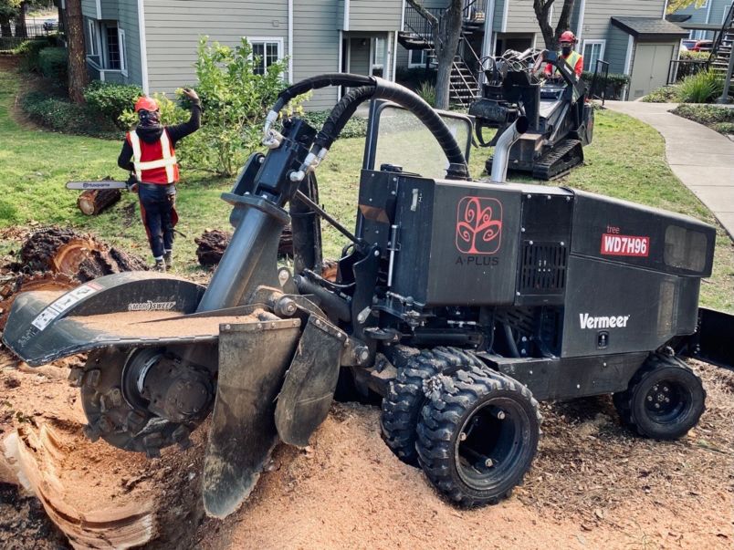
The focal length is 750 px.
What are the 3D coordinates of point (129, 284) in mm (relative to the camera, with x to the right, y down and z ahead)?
(-1232, 47, 3871)

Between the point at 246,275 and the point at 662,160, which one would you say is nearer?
the point at 246,275

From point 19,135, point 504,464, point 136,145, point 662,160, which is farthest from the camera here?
point 19,135

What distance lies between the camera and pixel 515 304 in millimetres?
4469

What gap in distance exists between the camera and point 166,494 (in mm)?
4309

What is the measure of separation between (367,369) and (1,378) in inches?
107

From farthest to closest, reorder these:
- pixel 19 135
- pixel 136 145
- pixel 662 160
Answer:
pixel 19 135 → pixel 662 160 → pixel 136 145

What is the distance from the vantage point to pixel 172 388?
3.60 m

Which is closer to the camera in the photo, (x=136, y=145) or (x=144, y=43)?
(x=136, y=145)

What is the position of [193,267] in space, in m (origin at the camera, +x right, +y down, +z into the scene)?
(-1.99, -0.08, 8.54)

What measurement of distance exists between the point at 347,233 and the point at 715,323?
3043mm

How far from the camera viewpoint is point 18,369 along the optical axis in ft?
18.0

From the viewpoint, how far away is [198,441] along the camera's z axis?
14.9 feet

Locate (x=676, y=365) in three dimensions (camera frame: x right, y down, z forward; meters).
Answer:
(2.16, 0.63, 5.22)

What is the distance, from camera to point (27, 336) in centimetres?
345

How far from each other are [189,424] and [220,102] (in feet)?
29.6

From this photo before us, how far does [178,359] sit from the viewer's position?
366 centimetres

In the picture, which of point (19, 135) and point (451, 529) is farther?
point (19, 135)

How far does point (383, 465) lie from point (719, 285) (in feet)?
19.6

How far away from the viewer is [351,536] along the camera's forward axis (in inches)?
146

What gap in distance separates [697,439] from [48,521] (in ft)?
14.2

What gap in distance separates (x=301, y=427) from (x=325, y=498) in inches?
15.9

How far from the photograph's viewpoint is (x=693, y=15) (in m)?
45.6
